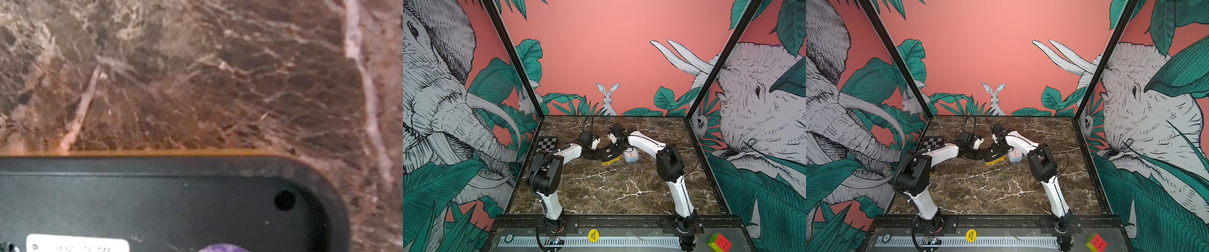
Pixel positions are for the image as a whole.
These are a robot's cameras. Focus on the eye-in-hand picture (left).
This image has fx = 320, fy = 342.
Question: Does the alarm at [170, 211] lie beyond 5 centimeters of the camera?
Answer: yes

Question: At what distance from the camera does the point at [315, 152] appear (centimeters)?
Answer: 12.3 centimeters

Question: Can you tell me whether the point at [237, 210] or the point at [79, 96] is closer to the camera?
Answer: the point at [237, 210]

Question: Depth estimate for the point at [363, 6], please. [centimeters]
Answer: 12.3 centimeters

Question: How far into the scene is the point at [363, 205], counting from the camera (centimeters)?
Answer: 12.3 centimeters

